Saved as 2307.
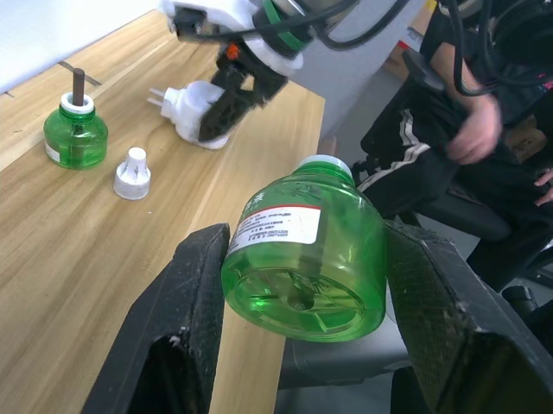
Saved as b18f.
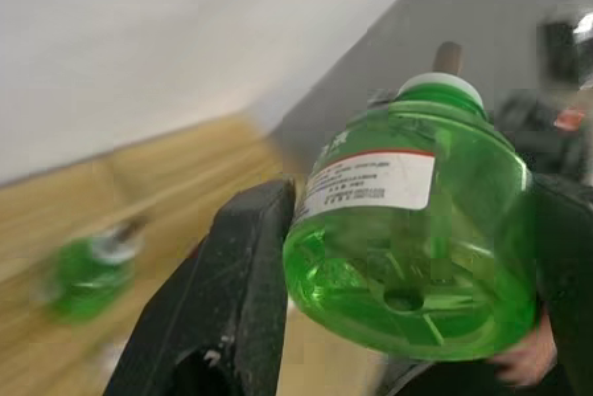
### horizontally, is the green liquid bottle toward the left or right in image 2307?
left

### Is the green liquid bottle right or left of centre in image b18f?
right

